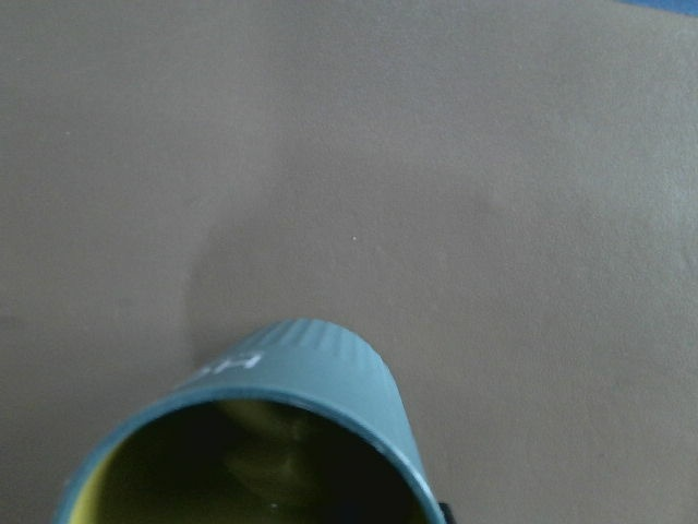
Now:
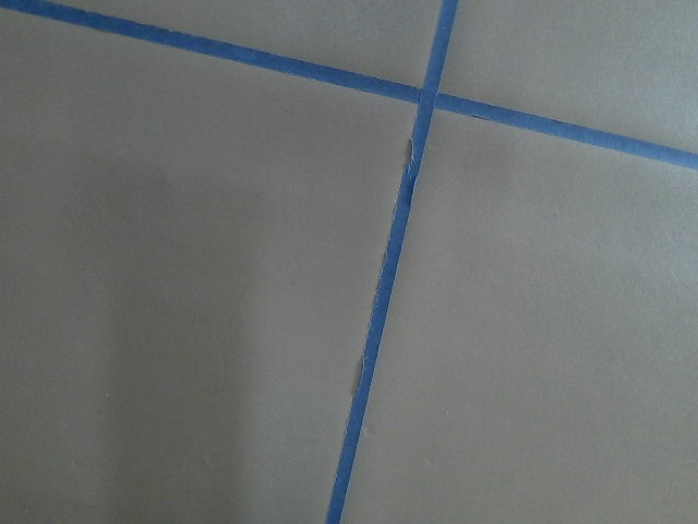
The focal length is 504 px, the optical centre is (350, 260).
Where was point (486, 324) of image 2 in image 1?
out of view
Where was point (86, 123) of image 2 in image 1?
[356, 113]
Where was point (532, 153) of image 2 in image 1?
out of view
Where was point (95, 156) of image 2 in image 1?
[369, 166]
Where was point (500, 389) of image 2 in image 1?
out of view
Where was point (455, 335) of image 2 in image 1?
out of view
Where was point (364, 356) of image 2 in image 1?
out of view
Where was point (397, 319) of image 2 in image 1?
out of view
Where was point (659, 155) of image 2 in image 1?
out of view
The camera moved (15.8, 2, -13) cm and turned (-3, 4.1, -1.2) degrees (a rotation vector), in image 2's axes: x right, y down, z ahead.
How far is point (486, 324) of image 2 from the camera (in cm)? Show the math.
Same point in image 1: out of view, so can't triangulate
Estimated depth: about 34.8 cm
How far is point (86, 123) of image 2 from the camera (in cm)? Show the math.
Same point in image 1: (356, 113)
Lens distortion: small
Without the rotation = (356, 113) rotated by (3, -4.1, 1.2) degrees = (323, 83)
Disparity in x = 323 - 86 = 237 px
Pixels from centre = 323 - 350 = -27 px
Depth = (focal length * move right - pixels from centre * move ahead) / disparity = (504 * 15.8 - (-27) * (-13)) / 237 = (7963.2 - 351) / 237 = 7612.2 / 237 = 32.1 cm
